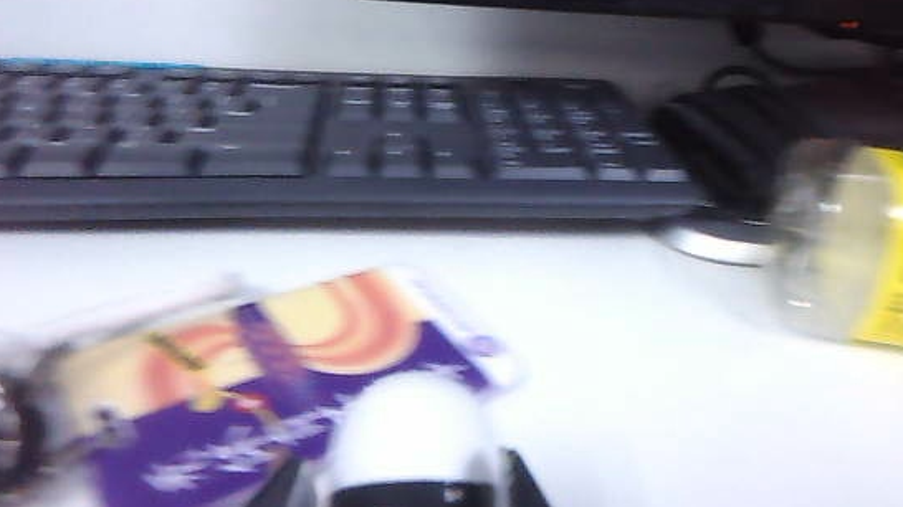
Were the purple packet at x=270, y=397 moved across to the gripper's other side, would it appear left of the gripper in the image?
No.

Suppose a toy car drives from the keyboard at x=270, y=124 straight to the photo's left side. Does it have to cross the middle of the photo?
No.

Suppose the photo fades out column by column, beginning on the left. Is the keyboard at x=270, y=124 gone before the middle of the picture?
Yes.

